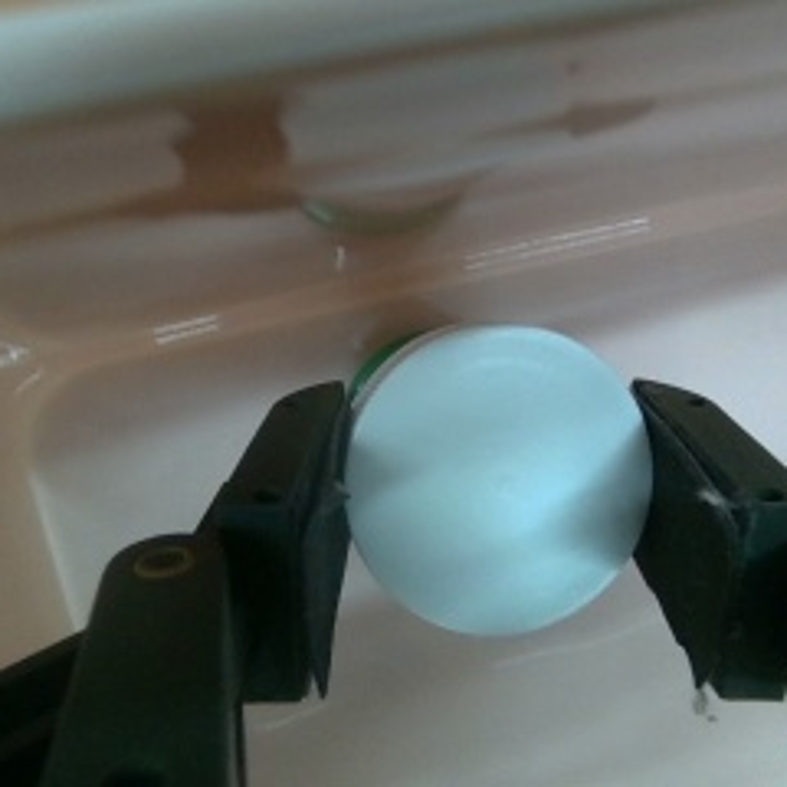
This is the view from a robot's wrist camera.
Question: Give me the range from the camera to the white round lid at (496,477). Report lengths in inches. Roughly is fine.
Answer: About 4 inches

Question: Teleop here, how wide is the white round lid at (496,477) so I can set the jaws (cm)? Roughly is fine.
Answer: About 4 centimeters

